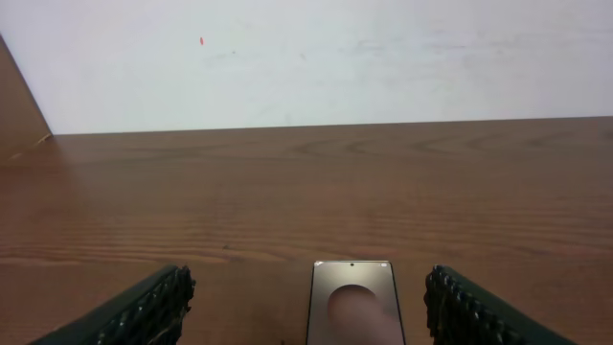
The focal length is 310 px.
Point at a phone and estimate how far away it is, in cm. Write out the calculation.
Pixel: (354, 310)
Endpoints: (309, 302), (397, 302)
Size in pixels = 397 - 309 = 88 px
True size ~ 7.5 cm
Depth = focal length * true size / size in pixels = 310 * 7.5 / 88 = 26.4 cm
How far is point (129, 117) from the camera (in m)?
0.613
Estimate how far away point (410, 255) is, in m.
0.319
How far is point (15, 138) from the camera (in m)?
0.561
